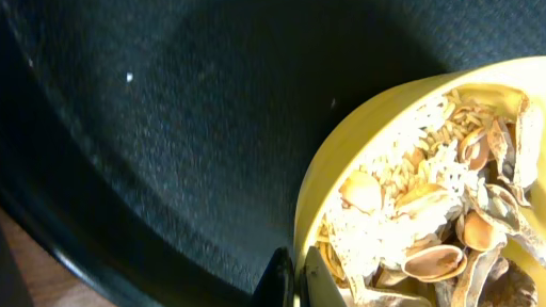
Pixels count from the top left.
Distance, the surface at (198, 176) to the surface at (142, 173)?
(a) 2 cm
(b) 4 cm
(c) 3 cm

(a) 2 cm

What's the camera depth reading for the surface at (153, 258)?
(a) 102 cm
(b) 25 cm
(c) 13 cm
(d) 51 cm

(c) 13 cm

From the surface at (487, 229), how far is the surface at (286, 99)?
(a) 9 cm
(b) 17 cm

(a) 9 cm

